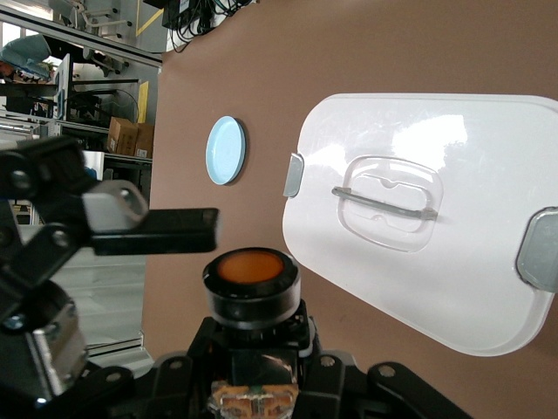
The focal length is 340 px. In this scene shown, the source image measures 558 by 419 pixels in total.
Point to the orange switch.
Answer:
(251,278)

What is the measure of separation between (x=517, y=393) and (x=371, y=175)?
0.317 metres

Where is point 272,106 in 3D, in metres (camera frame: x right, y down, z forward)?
(-0.020, -0.244, 0.793)

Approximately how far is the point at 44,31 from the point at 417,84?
125.2 centimetres

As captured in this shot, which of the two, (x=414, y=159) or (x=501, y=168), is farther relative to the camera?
(x=414, y=159)

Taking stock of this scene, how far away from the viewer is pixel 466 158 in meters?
0.315

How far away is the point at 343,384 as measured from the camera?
0.103 metres

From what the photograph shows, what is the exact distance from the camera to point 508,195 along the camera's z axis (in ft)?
0.942

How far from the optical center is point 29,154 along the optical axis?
0.171 metres

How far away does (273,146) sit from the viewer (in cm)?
78.5

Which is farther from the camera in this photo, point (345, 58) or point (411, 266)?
point (345, 58)

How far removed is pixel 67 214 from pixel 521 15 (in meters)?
0.535

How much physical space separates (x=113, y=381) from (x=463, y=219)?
0.310 m

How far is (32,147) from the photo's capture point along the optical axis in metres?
0.176

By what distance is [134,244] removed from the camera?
0.620 feet

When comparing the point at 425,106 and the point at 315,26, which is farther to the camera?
the point at 315,26

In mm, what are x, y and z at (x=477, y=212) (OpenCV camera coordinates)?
(179, 1, 306)

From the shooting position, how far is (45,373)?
179 millimetres
